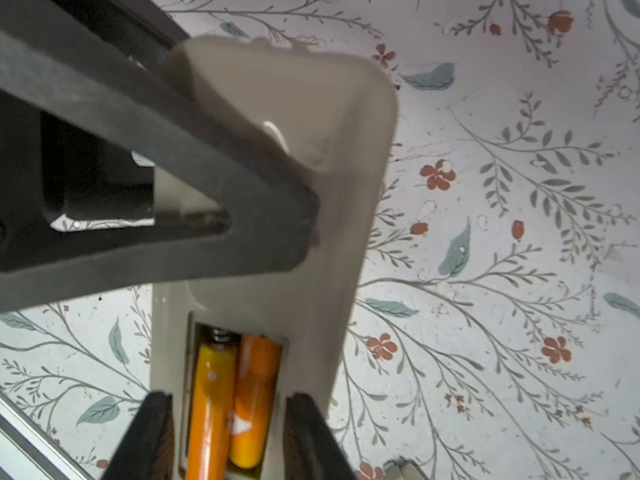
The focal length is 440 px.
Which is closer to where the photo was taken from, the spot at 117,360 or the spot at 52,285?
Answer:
The spot at 52,285
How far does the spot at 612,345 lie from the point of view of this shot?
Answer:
273 mm
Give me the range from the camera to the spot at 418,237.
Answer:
263 mm
